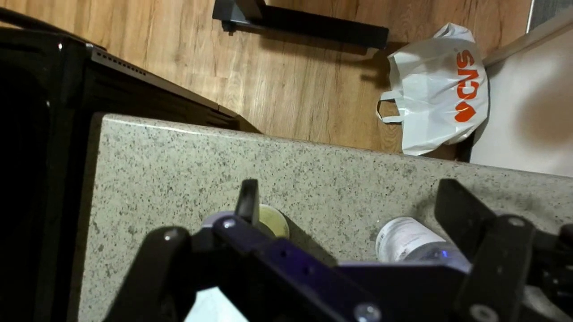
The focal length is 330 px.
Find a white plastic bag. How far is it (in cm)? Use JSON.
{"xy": [438, 78], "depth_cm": 105.2}
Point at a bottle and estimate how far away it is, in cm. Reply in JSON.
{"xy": [408, 243], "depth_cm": 33.1}
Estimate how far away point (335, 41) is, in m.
1.220
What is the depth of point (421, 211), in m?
0.454
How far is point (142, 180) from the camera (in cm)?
49.2
